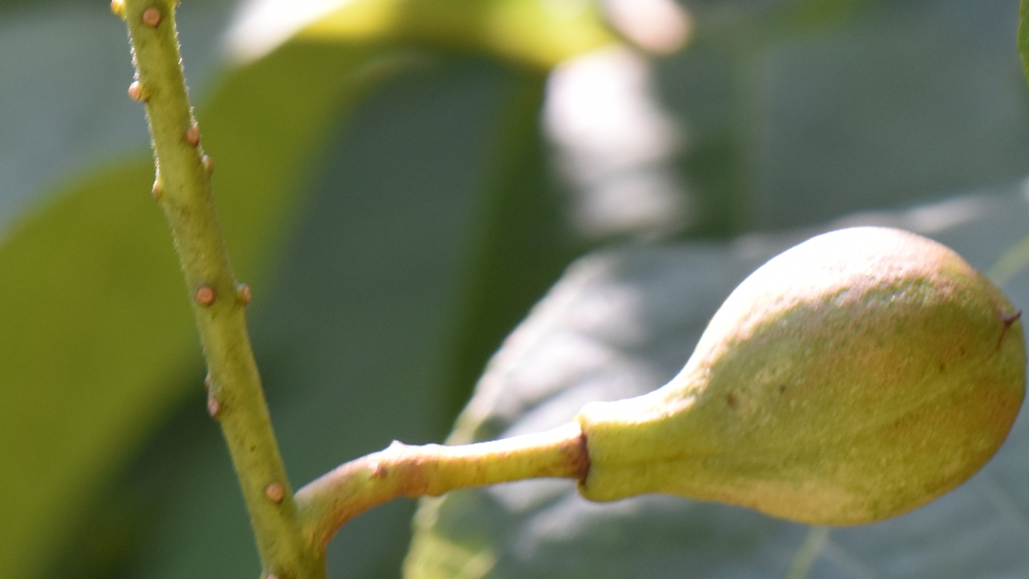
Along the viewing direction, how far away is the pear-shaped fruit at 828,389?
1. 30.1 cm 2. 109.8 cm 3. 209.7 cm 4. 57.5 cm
1.
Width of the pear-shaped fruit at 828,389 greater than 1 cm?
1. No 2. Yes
2.
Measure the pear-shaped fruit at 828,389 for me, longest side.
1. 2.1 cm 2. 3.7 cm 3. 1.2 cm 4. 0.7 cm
2.
